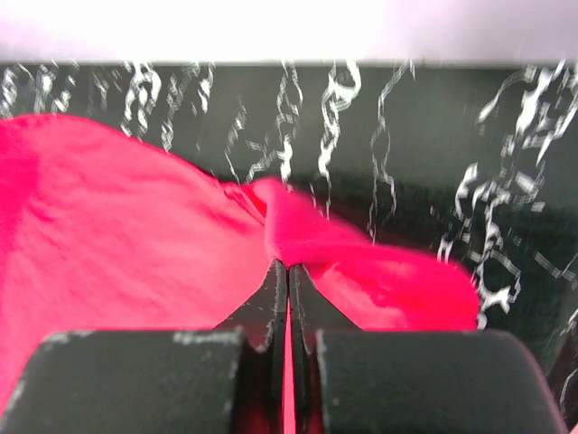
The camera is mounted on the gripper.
Kindly provide the distance between pixel [156, 150] and pixel [80, 236]. Report lengths in cm. Roughly is fine. Don't use digits. Answer: Thirteen centimetres
Compute the norm of the vector from pixel [64, 300] to pixel [396, 231]. Report lengths in cm. Roughly is fine. Don't use digits. Answer: Thirty-six centimetres
Do you think pixel [156, 150] or pixel [396, 231] is closer to the camera? Answer: Pixel [396, 231]
whats closer to the camera pixel [426, 193] or pixel [64, 300] Answer: Pixel [426, 193]
Would pixel [80, 236] be farther from the viewpoint than pixel [485, 287]? True or false? Answer: True
i need the depth for pixel [203, 240]
Report lengths in cm. Roughly is fine. Don't use digits. Answer: Thirty-two centimetres
How far are pixel [485, 287] and pixel [203, 240] from each other, in cm? Roughly is fine. Don't use digits. Answer: Twenty-three centimetres
